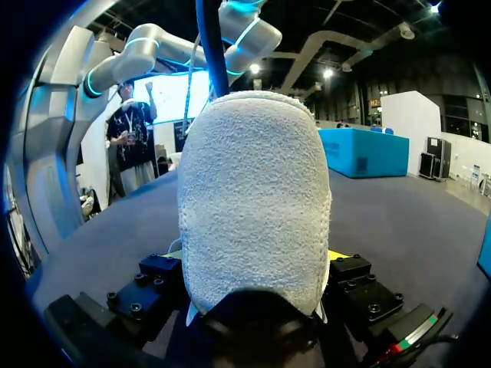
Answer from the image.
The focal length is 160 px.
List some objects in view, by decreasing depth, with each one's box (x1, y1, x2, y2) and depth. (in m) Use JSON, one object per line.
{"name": "white partition panel", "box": [153, 122, 176, 156], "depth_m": 3.802}
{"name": "large display screen", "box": [133, 71, 209, 123], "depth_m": 1.492}
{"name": "blue box counter", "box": [318, 128, 409, 178], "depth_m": 0.381}

